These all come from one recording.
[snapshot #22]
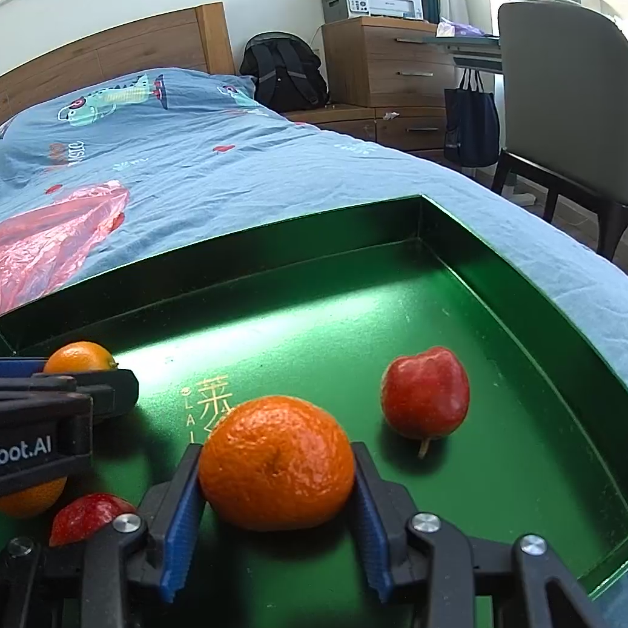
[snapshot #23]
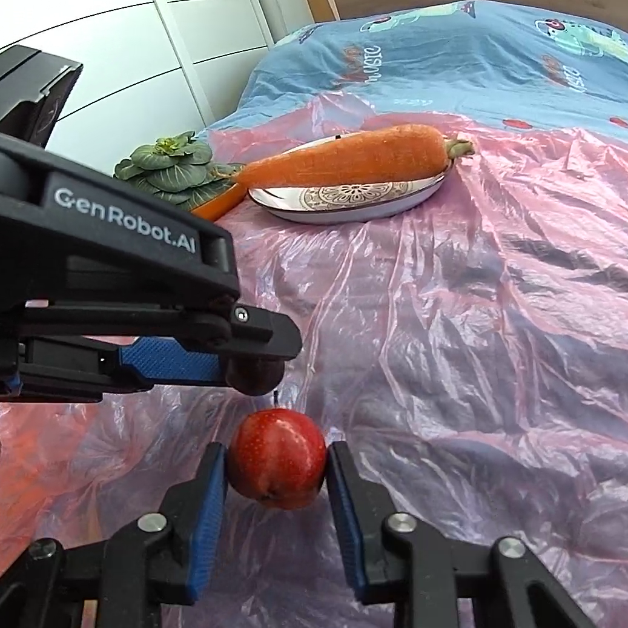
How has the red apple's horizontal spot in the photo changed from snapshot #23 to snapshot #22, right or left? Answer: right
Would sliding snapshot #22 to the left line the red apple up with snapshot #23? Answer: yes
